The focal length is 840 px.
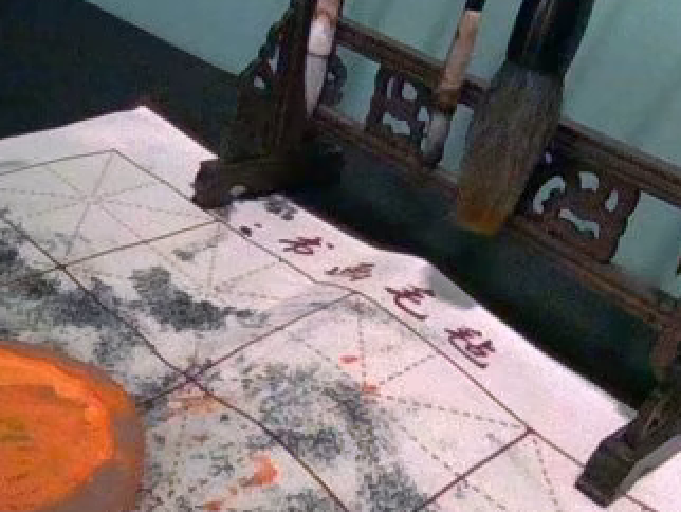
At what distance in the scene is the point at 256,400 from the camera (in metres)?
0.317

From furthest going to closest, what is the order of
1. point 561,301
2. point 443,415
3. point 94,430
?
point 561,301, point 443,415, point 94,430

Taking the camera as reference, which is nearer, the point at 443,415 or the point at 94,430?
the point at 94,430

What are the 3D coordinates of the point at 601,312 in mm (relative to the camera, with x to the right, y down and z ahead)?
(127, 29, 429)

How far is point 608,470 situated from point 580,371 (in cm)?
7.9

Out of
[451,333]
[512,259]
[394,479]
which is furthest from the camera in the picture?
[512,259]

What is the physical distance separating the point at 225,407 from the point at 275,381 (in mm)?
25

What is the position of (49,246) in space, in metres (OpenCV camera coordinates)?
(-0.141, -0.005, 0.392)

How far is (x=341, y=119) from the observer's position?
439 mm

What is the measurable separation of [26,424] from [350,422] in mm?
120

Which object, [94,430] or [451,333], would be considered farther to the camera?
[451,333]

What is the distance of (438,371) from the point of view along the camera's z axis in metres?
0.356

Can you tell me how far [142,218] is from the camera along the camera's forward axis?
0.432m

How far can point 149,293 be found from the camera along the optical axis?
37.5 cm

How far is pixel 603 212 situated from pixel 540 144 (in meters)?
0.038

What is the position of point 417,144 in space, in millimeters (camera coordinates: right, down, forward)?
(35, -52, 408)

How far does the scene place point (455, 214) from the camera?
14.39 inches

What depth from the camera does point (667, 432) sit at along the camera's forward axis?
1.062 ft

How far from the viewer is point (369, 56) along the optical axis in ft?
1.358

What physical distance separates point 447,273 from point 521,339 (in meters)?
0.059

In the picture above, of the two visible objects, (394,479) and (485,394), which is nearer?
(394,479)

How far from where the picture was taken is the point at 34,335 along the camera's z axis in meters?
0.333

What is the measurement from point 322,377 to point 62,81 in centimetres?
35.4
